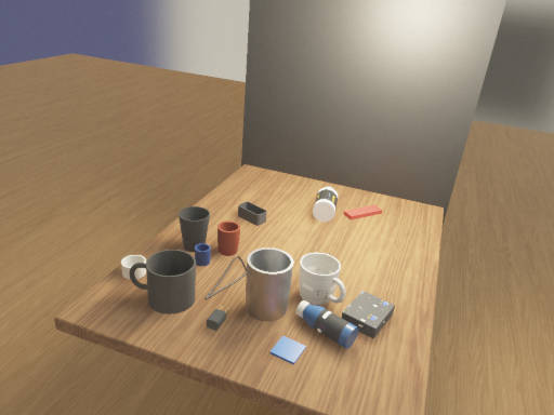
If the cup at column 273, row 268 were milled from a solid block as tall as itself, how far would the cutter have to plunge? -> approximately 0.108 meters
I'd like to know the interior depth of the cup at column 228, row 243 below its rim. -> approximately 0.060 meters
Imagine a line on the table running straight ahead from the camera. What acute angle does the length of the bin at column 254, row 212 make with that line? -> approximately 52°
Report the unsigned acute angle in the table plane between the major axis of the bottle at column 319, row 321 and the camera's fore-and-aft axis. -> approximately 52°
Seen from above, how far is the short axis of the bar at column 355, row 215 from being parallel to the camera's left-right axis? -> approximately 59°
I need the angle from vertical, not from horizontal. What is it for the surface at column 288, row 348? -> approximately 90°
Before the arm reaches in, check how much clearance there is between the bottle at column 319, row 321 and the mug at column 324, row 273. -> approximately 0.028 meters
